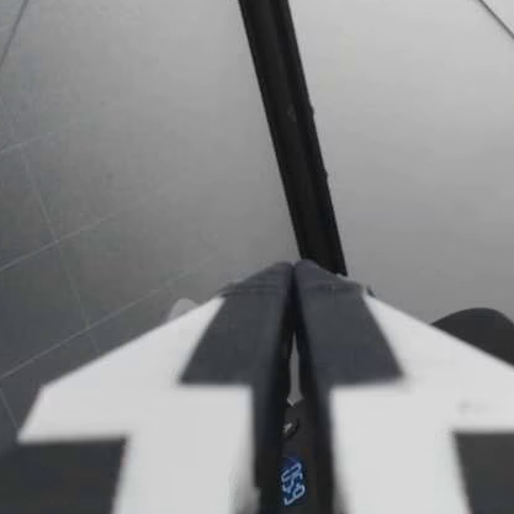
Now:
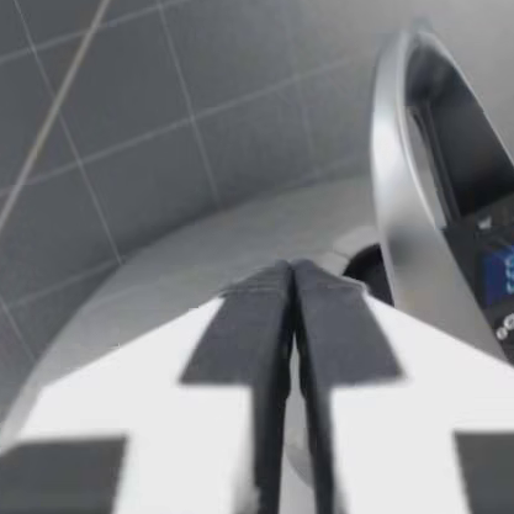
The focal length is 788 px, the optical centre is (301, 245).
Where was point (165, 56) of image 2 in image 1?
out of view
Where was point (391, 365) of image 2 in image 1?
on the gripper
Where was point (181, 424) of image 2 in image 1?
on the gripper
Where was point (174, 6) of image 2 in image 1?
out of view
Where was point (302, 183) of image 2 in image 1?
hidden
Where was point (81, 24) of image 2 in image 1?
out of view
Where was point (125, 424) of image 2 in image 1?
on the gripper
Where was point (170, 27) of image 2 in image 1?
out of view
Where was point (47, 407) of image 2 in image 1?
on the gripper
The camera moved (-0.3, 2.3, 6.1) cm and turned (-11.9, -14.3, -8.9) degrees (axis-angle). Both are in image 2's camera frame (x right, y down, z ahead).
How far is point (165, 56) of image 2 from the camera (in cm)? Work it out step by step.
Match in image 1: out of view, so can't triangulate
Depth: about 31.5 cm
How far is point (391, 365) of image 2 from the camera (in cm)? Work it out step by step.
Match in image 1: it moves with the camera, so can't triangulate
Depth: about 7.5 cm
